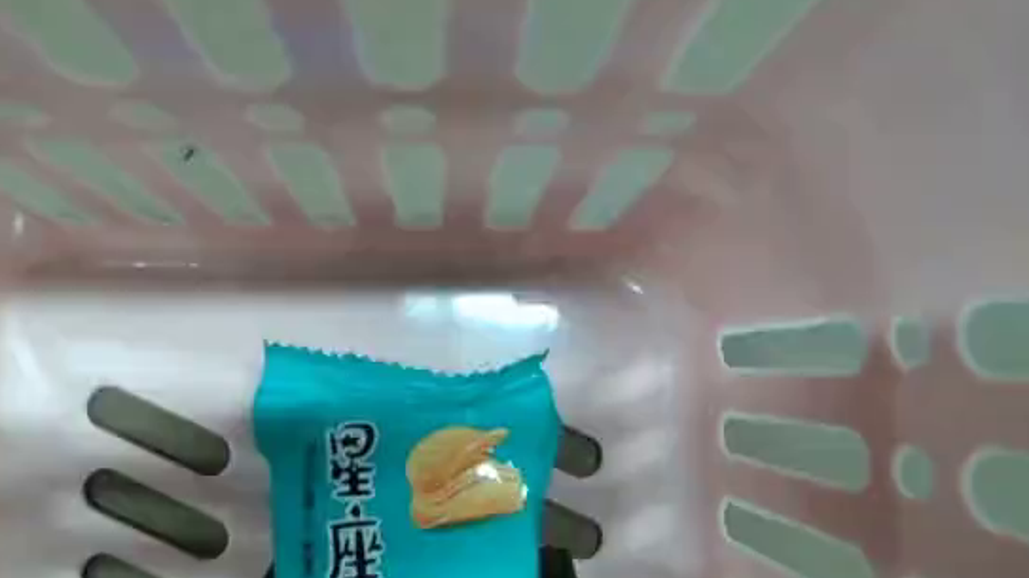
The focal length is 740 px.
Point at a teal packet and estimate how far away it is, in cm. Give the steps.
Location: (410, 476)
Opposite edges: (275, 556), (537, 569)
Span in the image = sqrt((537 - 275)**2 + (569 - 556)**2) = 262 px
Actual span ~ 4.2 cm
Depth = focal length * actual span / span in the image = 740 * 4.2 / 262 = 11.9 cm
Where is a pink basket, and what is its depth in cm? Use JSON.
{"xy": [707, 131], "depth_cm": 9.4}
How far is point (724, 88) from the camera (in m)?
0.082
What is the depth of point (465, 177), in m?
0.115
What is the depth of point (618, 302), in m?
0.162
